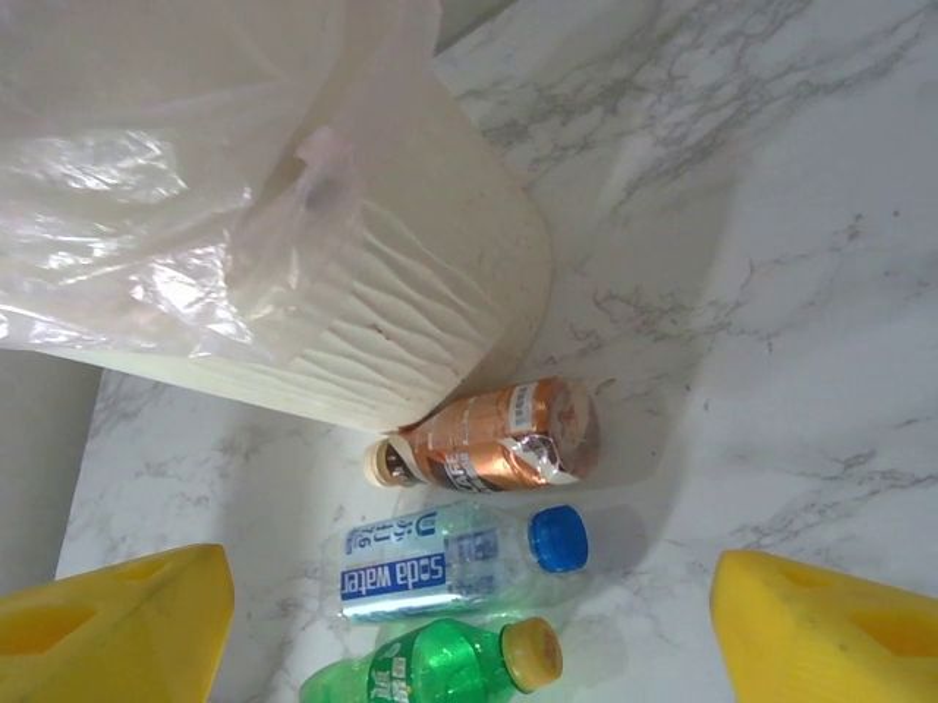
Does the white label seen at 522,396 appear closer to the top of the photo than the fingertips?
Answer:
Yes.
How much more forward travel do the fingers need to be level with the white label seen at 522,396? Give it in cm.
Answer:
19.4 centimeters more.
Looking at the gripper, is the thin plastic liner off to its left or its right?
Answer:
Confirmed: left.
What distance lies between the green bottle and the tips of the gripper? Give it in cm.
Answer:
Something like 22.6 centimeters.
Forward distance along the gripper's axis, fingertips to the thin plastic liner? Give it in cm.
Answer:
Roughly 10.2 centimeters ahead of the tips.
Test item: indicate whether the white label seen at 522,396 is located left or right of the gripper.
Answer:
Easy: right.
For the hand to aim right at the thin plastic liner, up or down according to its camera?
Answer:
Move the hand up.
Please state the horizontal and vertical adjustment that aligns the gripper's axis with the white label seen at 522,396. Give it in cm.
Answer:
Shift 2.5 centimeters to the right and 7.2 centimeters down.
